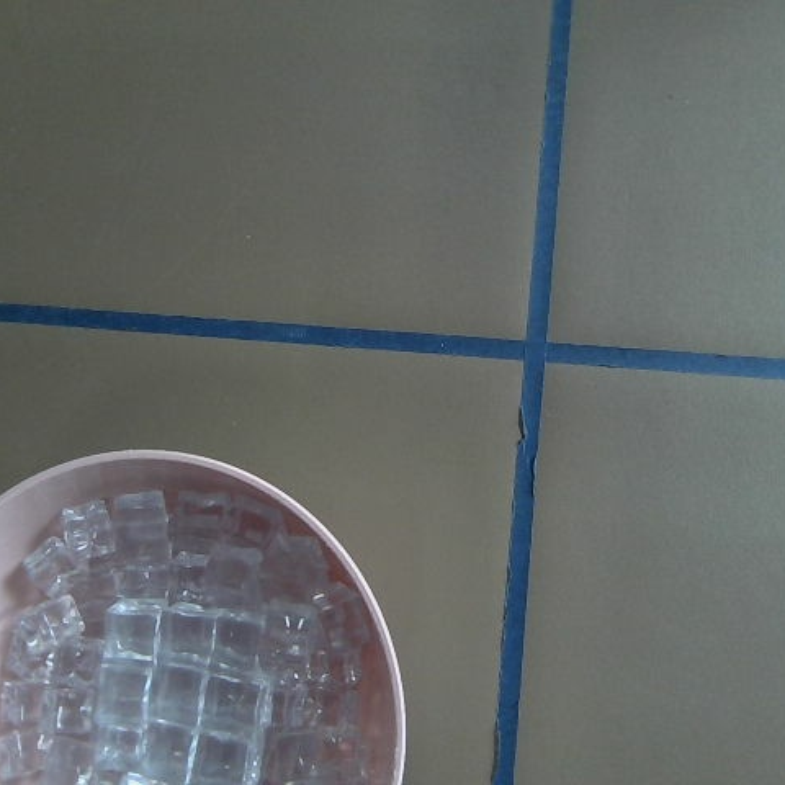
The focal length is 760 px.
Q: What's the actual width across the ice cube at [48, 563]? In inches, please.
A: 0.8 inches
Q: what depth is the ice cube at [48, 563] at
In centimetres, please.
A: 33.7 centimetres
